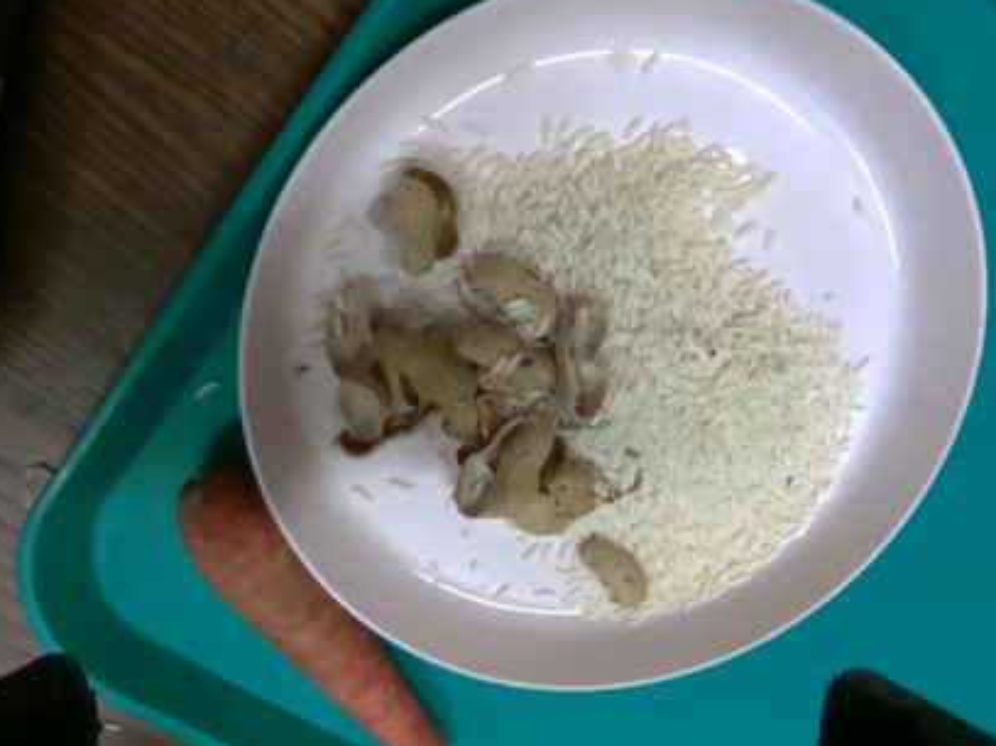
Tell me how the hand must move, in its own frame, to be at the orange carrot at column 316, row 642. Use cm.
left 3.8 centimetres; down 7.5 centimetres; forward 9.3 centimetres
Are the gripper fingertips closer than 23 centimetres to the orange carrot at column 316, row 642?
yes
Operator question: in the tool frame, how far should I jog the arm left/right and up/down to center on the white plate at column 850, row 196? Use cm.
right 9.9 centimetres; up 3.4 centimetres
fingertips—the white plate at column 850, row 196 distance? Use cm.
roughly 17.0 centimetres
